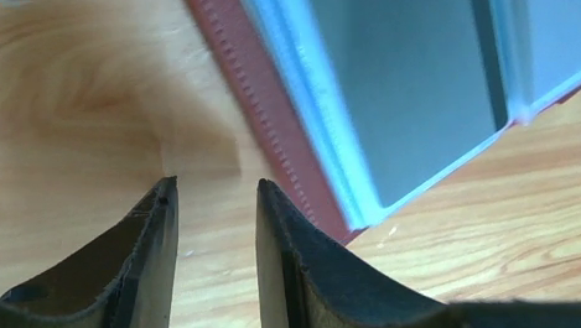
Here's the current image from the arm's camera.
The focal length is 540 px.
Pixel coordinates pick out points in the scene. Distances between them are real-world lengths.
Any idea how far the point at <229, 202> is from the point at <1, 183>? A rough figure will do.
7 centimeters
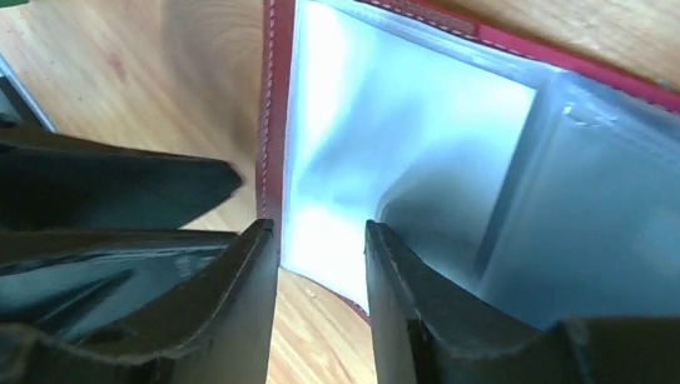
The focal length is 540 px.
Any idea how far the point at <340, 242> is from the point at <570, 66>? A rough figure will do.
9 centimeters
